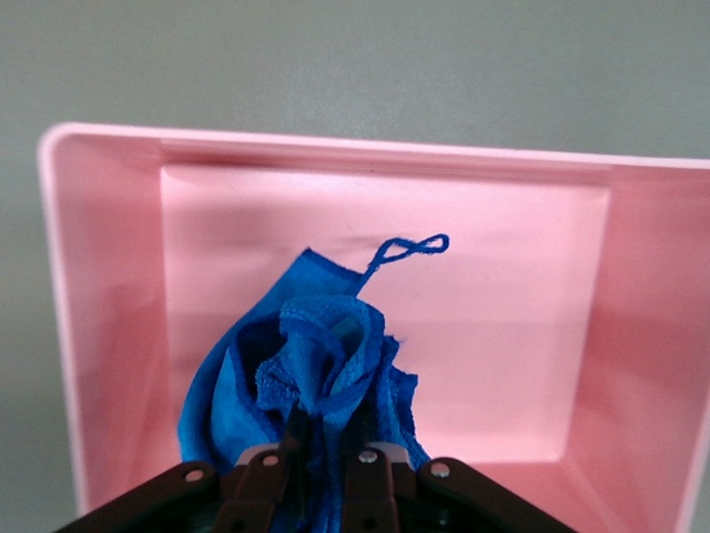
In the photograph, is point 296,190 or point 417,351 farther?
point 417,351

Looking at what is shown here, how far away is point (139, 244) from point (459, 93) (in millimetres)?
213

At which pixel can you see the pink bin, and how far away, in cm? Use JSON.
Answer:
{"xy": [521, 289], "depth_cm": 29.1}

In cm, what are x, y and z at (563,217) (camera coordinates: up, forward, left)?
(3.4, 28.1, -13.5)

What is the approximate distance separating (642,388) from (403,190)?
0.615 feet

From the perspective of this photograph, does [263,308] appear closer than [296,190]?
Yes

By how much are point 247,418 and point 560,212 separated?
0.764 ft

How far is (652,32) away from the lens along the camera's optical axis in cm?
26.0

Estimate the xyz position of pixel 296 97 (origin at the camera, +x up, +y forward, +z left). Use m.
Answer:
(0.102, 0.255, 0.036)

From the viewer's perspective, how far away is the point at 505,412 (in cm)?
31.3

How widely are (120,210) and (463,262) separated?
0.207 metres

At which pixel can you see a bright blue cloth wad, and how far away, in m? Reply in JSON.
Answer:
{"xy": [316, 372], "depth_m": 0.140}

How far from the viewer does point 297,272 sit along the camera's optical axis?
0.195 m

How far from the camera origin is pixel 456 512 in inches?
3.86

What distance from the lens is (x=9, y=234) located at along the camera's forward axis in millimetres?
263

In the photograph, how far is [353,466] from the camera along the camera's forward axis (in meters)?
0.113

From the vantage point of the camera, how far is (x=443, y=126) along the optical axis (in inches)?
10.42

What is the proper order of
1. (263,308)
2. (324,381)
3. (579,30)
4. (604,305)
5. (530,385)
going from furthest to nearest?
(530,385) → (604,305) → (579,30) → (263,308) → (324,381)

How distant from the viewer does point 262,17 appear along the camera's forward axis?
0.801 feet
